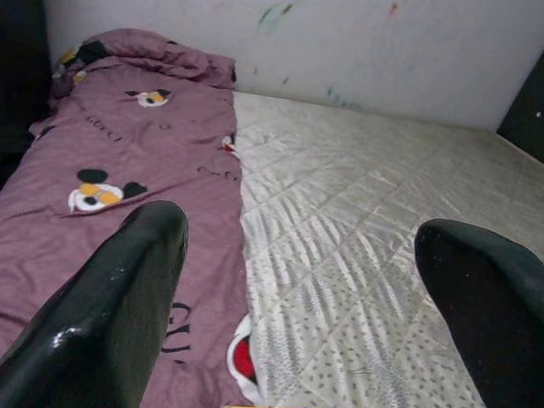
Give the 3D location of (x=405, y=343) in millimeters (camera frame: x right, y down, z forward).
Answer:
(205, 215, 566)

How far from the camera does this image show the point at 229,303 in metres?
0.526

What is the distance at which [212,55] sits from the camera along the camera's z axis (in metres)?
1.228

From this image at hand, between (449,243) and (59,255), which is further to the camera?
(59,255)

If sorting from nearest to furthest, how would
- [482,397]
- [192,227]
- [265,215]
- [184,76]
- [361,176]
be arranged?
[482,397] → [192,227] → [265,215] → [361,176] → [184,76]

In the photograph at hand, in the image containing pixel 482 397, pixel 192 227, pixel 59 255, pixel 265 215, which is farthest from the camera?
pixel 265 215

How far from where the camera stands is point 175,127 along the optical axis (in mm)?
935

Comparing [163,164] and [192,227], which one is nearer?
[192,227]

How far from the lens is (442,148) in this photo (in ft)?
4.377

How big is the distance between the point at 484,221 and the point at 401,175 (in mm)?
246

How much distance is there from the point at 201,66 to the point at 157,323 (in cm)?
122.5

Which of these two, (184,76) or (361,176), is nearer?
(361,176)

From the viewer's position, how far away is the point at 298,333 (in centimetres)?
54.4

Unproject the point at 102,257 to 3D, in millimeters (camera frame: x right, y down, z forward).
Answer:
(-32, 10, 70)

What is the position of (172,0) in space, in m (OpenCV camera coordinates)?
(-0.310, -0.636, 1.173)

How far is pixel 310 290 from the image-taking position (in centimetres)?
61.9

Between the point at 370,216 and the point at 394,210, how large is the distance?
84 millimetres

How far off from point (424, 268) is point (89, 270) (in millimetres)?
79

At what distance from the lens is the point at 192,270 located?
566 millimetres

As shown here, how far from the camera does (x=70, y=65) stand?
1138 millimetres

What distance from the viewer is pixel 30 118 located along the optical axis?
105.3cm

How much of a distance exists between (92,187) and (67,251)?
18.0 cm

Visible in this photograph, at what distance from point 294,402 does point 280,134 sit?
0.797 m
